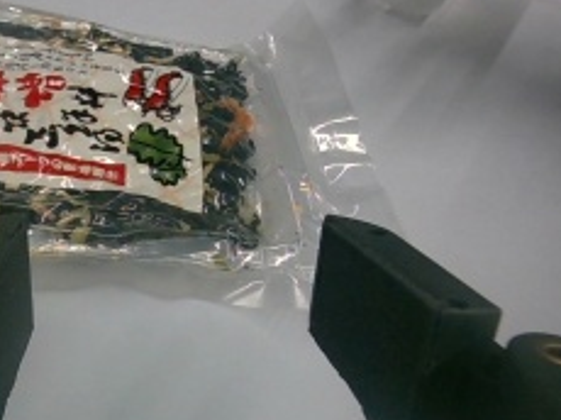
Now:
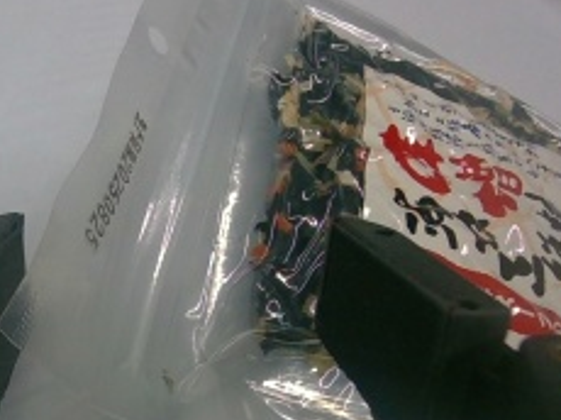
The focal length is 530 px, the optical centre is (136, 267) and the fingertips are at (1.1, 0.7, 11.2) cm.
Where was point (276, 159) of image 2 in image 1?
out of view
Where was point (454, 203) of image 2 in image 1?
out of view
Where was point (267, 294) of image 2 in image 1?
out of view
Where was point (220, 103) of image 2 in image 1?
out of view
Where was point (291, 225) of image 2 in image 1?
out of view
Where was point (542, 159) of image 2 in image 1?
[97, 61]
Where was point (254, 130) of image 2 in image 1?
out of view
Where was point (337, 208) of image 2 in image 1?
out of view
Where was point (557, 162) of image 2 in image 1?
[111, 60]
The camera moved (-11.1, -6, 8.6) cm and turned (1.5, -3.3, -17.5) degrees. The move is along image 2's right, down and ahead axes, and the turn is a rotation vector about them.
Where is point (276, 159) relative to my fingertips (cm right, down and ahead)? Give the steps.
In image 1: out of view, so can't triangulate
Estimated depth: about 13.9 cm
Right of the camera = (x - centre x) * depth / focal length = (276 - 136) * 13.9 / 530 = 3.7 cm
Down from the camera = (y - centre y) * depth / focal length = (159 - 267) * 13.9 / 530 = -2.8 cm
From the fingertips = (right, down, depth) - fingertips = (3.7, -2.8, 13.9) - (1.1, 0.7, 11.2) = (2.6, -3.5, 2.7) cm
Is that point where the fingertips would close? no
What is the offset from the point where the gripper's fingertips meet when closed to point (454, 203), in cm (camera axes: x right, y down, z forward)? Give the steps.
In image 1: out of view, so can't triangulate
Estimated depth: about 14.8 cm
Right of the camera = (x - centre x) * depth / focal length = (454 - 136) * 14.8 / 530 = 8.9 cm
Down from the camera = (y - centre y) * depth / focal length = (203 - 267) * 14.8 / 530 = -1.8 cm
From the fingertips = (right, down, depth) - fingertips = (8.9, -1.8, 14.8) - (1.1, 0.7, 11.2) = (7.8, -2.5, 3.6) cm
Is that point where the fingertips would close? no
